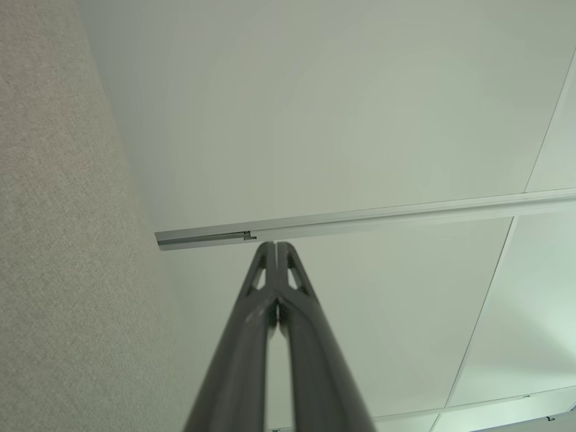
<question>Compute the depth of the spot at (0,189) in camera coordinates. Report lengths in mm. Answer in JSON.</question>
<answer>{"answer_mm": 170}</answer>
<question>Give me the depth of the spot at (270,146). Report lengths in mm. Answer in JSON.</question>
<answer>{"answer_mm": 669}</answer>
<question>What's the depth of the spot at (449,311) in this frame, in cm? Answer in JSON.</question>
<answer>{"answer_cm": 104.5}</answer>
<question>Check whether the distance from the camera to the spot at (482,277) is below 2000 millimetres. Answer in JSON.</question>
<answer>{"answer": true}</answer>
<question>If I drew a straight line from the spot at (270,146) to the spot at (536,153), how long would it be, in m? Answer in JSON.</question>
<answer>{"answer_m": 0.701}</answer>
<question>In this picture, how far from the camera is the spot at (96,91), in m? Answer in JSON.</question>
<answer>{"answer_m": 0.321}</answer>
